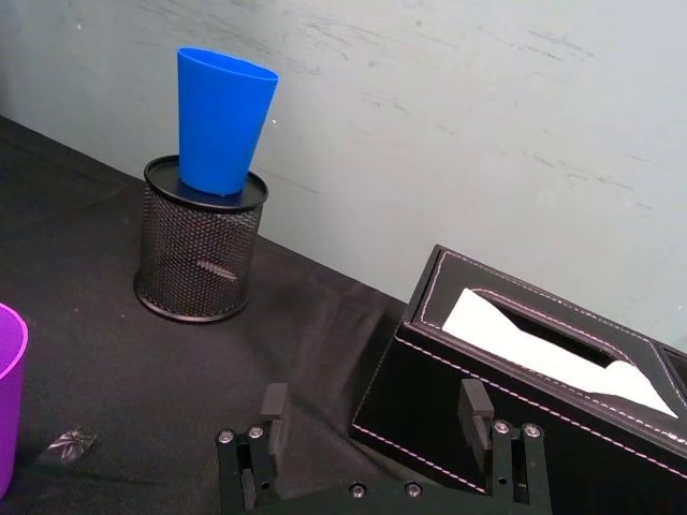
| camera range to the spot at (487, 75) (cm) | 58.8 |
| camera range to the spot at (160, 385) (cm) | 25.7 |
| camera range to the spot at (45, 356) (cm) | 25.1 |
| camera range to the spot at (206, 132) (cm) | 25.9 |
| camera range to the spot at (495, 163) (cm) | 63.1 |
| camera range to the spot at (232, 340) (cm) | 30.8 |
